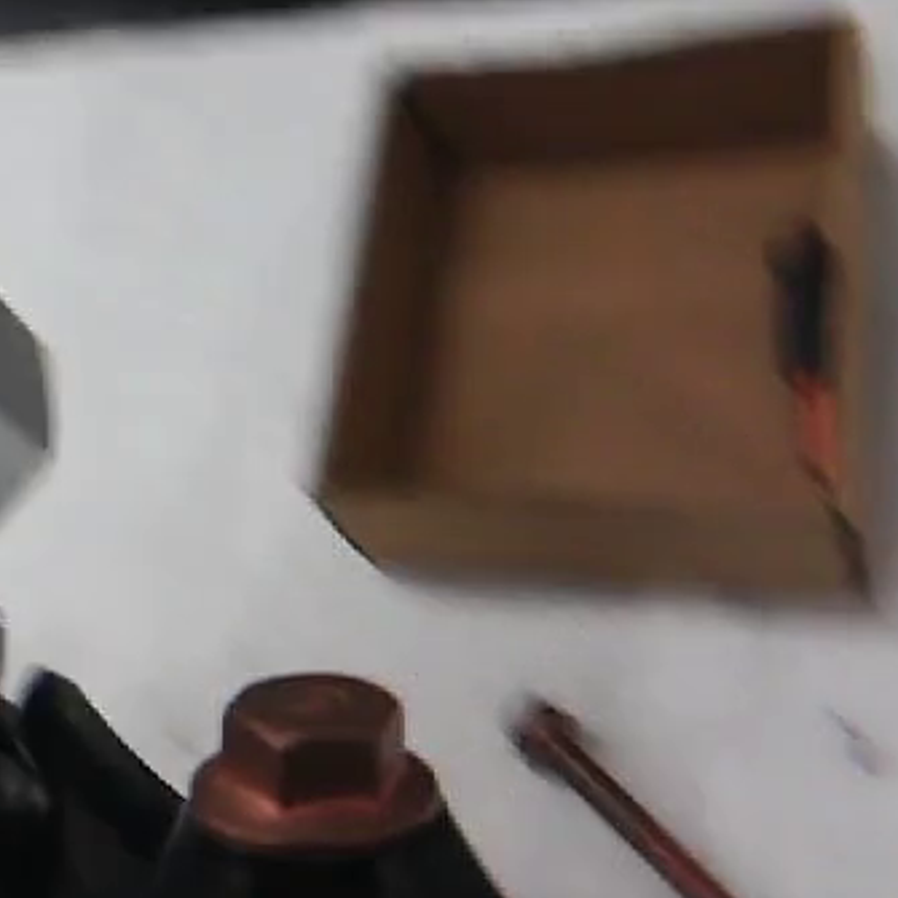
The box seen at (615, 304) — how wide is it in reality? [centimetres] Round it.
15

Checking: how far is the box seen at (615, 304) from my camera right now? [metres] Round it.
0.44

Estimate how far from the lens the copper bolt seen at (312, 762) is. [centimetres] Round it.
10

